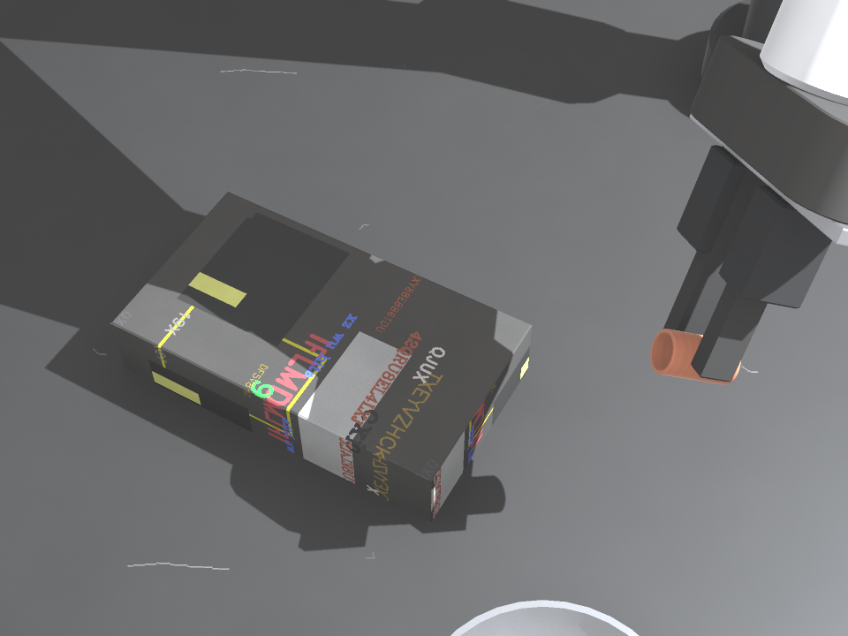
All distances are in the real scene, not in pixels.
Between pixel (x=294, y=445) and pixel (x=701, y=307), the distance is 205 millimeters.
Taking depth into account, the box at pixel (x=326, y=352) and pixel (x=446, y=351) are 56 millimeters apart.
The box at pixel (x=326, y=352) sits 612 millimeters from the camera.
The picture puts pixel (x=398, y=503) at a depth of 603 millimeters.
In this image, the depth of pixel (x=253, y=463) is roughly 620 millimeters.
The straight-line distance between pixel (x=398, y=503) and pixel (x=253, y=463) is 73 millimeters.
